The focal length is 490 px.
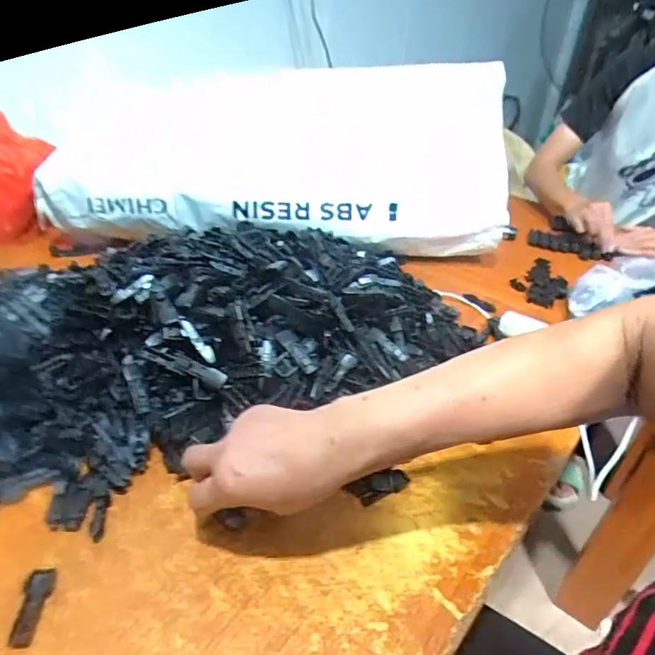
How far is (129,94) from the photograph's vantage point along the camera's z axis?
682 millimetres

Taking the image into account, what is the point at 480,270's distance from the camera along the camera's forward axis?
2.765 feet

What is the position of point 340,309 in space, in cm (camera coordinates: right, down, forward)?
(1.4, -2.0, 53.8)

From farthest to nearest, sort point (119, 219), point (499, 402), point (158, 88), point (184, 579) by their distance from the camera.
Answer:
1. point (119, 219)
2. point (158, 88)
3. point (184, 579)
4. point (499, 402)

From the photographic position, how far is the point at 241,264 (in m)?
0.538

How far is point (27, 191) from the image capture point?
2.448ft

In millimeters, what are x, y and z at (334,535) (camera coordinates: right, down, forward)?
(6, 171, 404)

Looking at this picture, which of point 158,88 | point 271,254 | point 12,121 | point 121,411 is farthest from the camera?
point 12,121

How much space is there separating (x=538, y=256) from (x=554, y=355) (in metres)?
0.615

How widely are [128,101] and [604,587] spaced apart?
111.6 centimetres

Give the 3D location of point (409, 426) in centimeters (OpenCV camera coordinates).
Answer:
(5.5, 6.7, 32.9)

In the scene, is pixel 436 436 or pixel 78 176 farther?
pixel 78 176

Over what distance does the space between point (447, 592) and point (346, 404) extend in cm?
16.8

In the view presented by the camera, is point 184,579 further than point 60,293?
No

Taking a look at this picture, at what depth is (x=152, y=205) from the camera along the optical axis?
727 millimetres

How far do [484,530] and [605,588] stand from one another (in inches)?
25.56

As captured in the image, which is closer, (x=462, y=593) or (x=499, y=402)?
(x=499, y=402)

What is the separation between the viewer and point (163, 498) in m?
0.426

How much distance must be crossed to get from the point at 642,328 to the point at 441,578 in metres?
0.234

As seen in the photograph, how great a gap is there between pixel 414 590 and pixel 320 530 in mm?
86

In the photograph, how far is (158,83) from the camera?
24.14 inches

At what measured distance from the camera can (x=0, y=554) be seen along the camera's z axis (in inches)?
14.82

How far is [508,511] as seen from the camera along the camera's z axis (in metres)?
0.432
